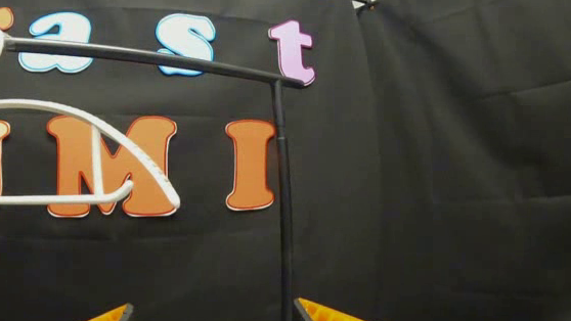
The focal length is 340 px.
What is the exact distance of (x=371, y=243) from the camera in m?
1.25

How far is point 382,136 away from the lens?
4.360ft

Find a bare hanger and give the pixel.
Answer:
[30, 151]

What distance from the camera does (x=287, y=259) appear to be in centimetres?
46.6

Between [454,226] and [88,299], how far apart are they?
1205 millimetres

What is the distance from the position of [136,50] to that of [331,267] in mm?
1054

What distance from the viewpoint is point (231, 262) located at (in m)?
0.93

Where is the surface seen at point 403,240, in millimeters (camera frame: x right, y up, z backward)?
(478, -348, -1197)

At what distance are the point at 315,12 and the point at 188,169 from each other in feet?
3.03

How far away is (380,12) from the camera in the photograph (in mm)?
1347

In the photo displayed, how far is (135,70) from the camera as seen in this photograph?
0.90 metres

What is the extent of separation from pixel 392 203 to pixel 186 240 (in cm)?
80.9

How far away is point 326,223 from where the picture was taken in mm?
1150

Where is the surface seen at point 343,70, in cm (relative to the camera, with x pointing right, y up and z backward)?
(25.3, 41.4, -129.6)

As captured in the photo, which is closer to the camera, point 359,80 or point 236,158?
point 236,158

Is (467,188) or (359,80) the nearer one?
(467,188)

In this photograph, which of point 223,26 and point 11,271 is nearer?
point 11,271

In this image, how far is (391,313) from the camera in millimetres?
1155
